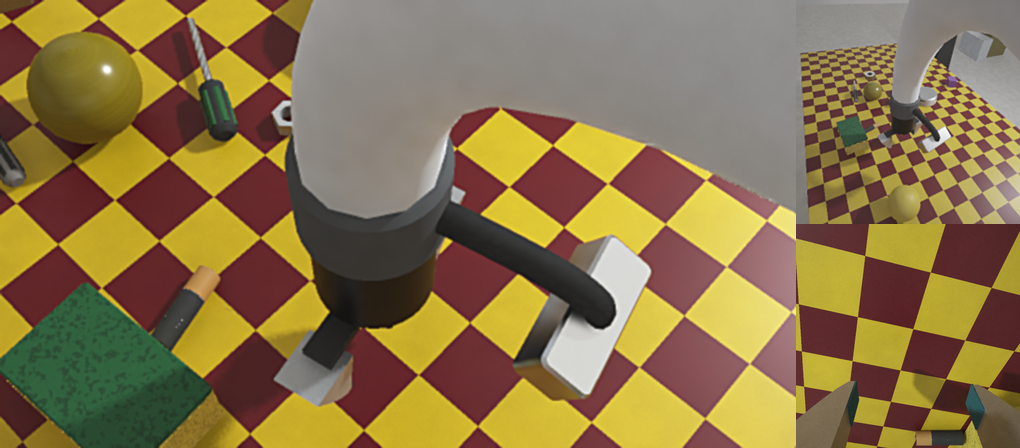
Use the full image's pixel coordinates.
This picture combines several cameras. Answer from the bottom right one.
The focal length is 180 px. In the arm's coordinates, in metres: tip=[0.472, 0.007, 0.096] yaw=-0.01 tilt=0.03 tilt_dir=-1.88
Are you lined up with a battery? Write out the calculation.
Battery: at (939, 437)
Spot straight below the gripper: (911, 356)
Offset right in the picture ≈ 0.036 m
Offset up in the picture ≈ -0.098 m
Picture right, in the arm's axes = (cos(yaw), sin(yaw)) = (cos(-0.01), sin(-0.01)) = (1.000, -0.010)
Picture up, in the arm's axes = (-sin(yaw), cos(yaw)) = (0.010, 1.000)
Move = offset right × picture right + offset up × picture up = 0.036 × (1.000, -0.010) + (-0.098) × (0.010, 1.000) = (0.035, -0.098) m
Goal = tip + move = (0.472, 0.007) + (0.035, -0.098) = (0.507, -0.091) m
Distance to move = √(0.035² + (-0.098)²) = 0.104 m
Lined up (within 0.02 m)? 0.104 ≥ 0.02, so no
